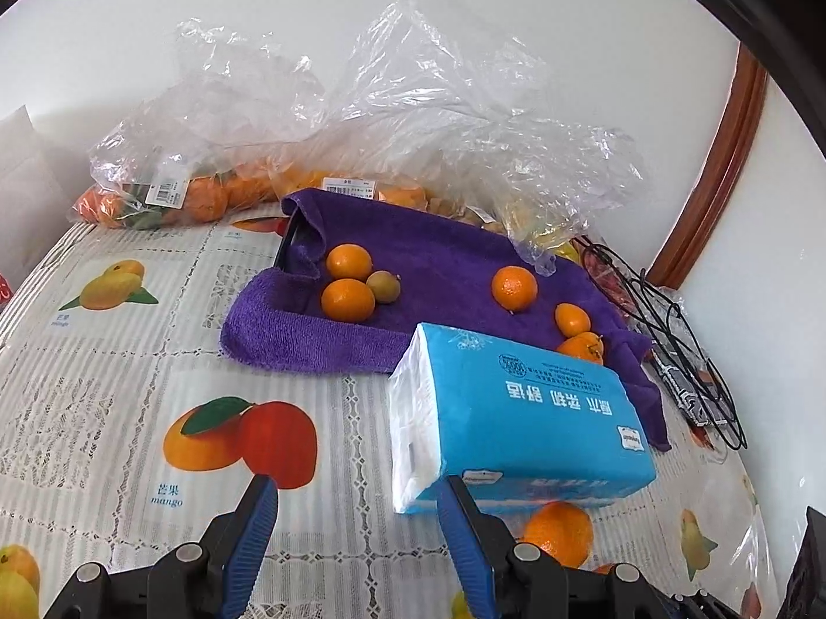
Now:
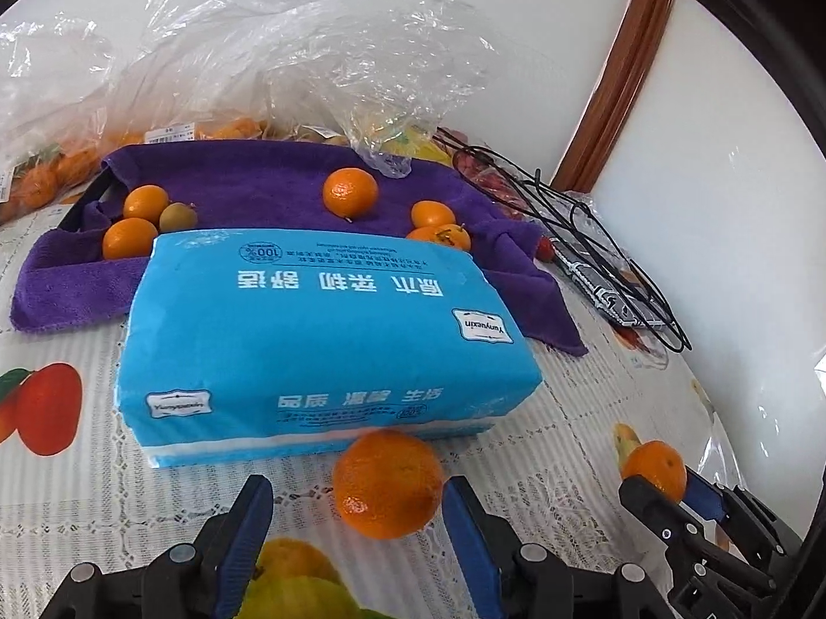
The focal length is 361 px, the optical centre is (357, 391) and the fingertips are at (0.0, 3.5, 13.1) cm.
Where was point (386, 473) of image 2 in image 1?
[570, 531]
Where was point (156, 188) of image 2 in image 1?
[361, 249]
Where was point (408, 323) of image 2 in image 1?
[596, 435]
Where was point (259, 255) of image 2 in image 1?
[512, 368]
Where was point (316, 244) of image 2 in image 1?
[542, 363]
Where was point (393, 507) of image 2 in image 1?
[570, 554]
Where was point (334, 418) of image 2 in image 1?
[547, 492]
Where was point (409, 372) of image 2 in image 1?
[596, 469]
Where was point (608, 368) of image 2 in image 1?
[683, 463]
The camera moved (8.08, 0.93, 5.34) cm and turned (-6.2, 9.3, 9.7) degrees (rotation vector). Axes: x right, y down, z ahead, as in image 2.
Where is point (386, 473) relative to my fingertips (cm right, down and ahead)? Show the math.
Same point in image 1: (570, 531)
Lens distortion: too large to triangulate
Depth: about 11.8 cm
Right of the camera = (x - centre x) * depth / focal length = (386 - 357) * 11.8 / 361 = 0.9 cm
Down from the camera = (y - centre y) * depth / focal length = (473 - 391) * 11.8 / 361 = 2.7 cm
From the fingertips = (right, down, depth) - fingertips = (0.9, 2.7, 11.8) - (0.0, 3.5, 13.1) = (0.9, -0.8, -1.3) cm
Between the fingers? maybe
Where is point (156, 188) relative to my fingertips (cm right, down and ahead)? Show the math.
Same point in image 1: (361, 249)
Lens distortion: too large to triangulate
Depth: about 19.1 cm
Right of the camera: about -13.9 cm
Down from the camera: about -14.0 cm
From the fingertips = (right, down, depth) - fingertips = (-13.9, -14.0, 19.1) - (0.0, 3.5, 13.1) = (-13.9, -17.5, 6.0) cm
Between the fingers? no
